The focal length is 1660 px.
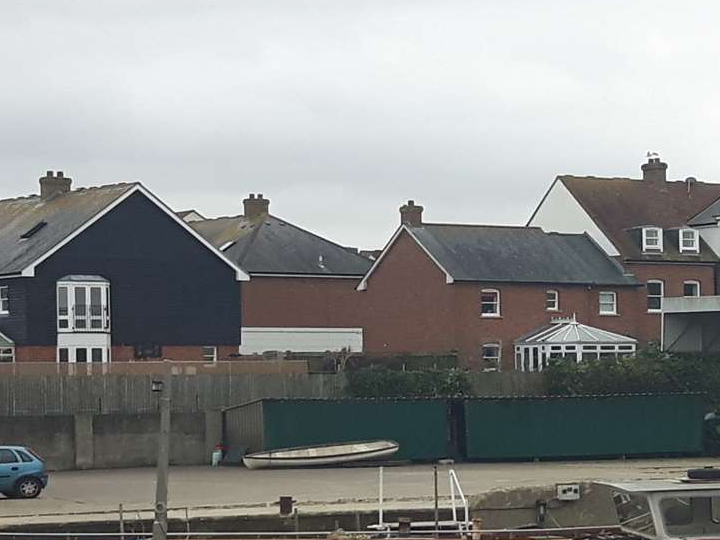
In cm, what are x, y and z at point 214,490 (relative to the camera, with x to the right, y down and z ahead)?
(-311, 472, 3558)

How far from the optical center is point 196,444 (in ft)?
145

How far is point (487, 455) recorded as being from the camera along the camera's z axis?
44.5m

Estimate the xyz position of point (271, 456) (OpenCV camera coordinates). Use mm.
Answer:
(-2232, 4721, 42053)

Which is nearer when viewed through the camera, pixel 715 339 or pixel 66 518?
pixel 66 518

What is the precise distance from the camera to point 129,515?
30072 mm

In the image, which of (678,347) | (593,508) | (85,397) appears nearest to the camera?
(593,508)

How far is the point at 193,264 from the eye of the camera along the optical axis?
56180 millimetres

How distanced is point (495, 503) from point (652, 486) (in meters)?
7.49

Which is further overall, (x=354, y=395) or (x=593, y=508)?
(x=354, y=395)

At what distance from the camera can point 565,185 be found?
210 ft

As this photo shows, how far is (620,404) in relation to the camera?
46019 millimetres

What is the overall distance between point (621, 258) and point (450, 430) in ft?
59.2

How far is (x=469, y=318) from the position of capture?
57470mm

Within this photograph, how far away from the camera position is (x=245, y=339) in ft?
210

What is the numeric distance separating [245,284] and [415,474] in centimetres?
2526

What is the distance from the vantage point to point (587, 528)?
23.7 m

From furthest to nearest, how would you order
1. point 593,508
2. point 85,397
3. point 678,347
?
point 678,347
point 85,397
point 593,508

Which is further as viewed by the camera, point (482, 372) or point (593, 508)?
point (482, 372)

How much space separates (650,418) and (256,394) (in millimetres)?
11084

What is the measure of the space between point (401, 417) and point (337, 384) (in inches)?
187

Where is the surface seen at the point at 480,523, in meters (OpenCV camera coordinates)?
(2.13, 4.49, 29.25)

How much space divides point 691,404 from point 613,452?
3028 mm
